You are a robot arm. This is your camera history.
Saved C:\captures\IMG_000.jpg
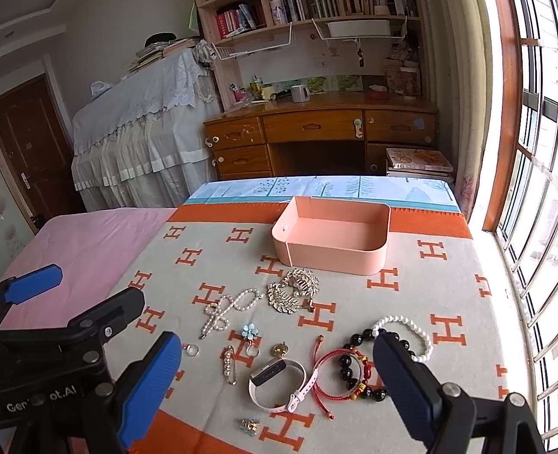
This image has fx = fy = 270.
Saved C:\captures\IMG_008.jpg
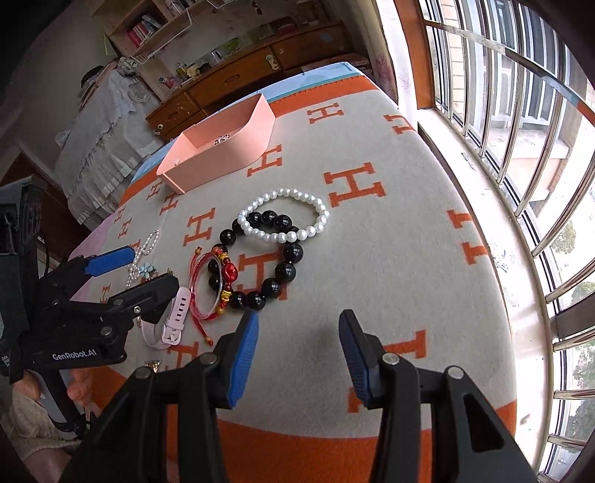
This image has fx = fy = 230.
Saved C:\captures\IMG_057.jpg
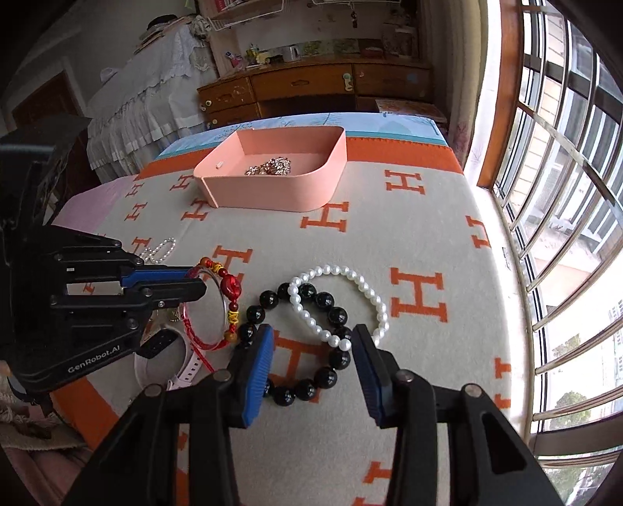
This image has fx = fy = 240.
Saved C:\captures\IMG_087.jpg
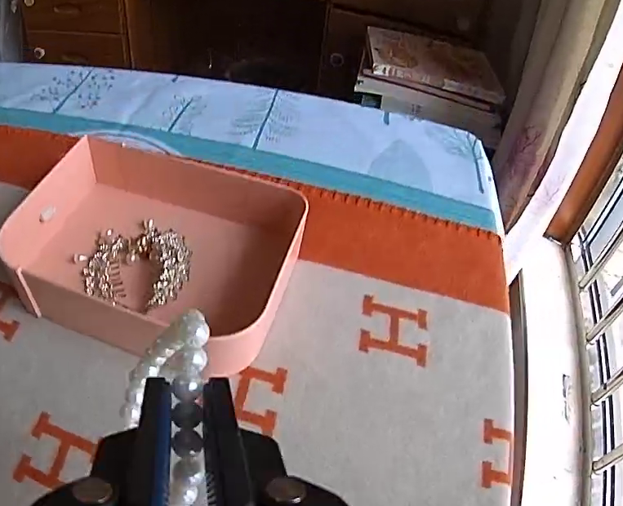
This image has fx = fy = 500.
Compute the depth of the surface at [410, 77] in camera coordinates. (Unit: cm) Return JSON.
{"answer_cm": 79.7}
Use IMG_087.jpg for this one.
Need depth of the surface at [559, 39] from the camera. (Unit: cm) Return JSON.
{"answer_cm": 55.9}
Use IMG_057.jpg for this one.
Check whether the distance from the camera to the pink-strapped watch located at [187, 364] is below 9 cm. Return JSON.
{"answer": false}
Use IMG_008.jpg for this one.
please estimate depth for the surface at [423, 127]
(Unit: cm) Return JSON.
{"answer_cm": 65.6}
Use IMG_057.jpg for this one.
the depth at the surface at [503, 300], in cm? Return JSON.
{"answer_cm": 15.5}
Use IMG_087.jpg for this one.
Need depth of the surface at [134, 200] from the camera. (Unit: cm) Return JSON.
{"answer_cm": 36.6}
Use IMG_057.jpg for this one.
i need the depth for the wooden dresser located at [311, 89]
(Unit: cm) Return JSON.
{"answer_cm": 87.1}
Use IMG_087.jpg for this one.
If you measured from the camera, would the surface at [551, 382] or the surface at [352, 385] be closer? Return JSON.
{"answer": "surface at [352, 385]"}
